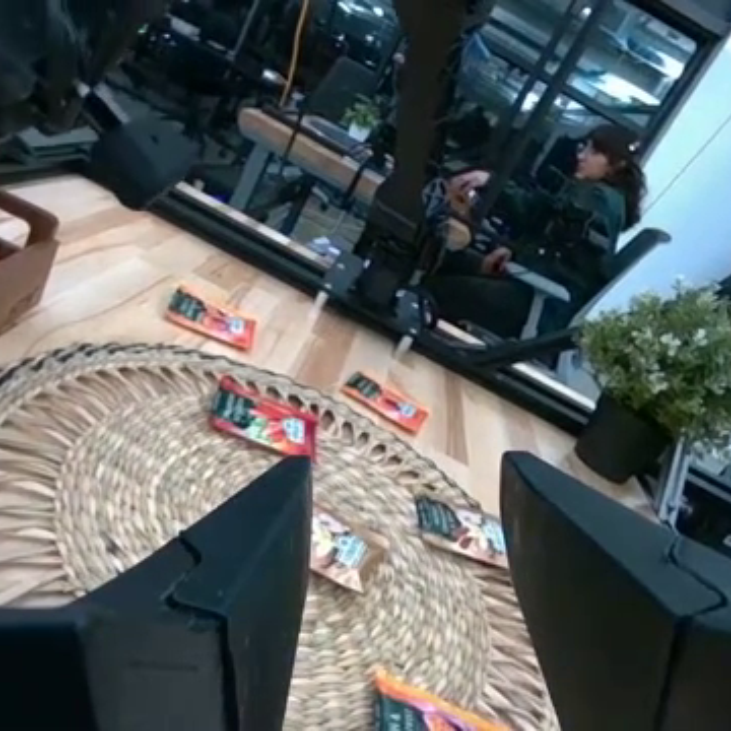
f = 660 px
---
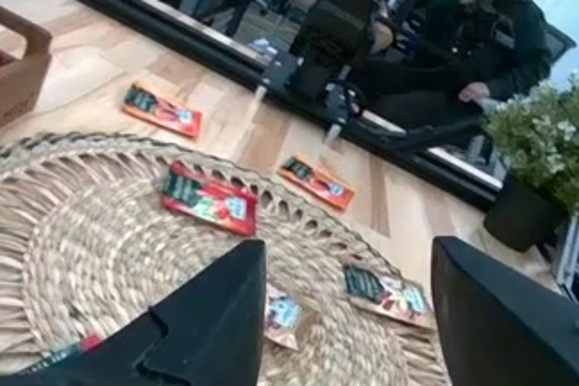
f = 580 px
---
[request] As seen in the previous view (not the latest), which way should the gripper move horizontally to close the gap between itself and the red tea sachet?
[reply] left
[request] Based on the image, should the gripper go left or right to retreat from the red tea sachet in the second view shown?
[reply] right
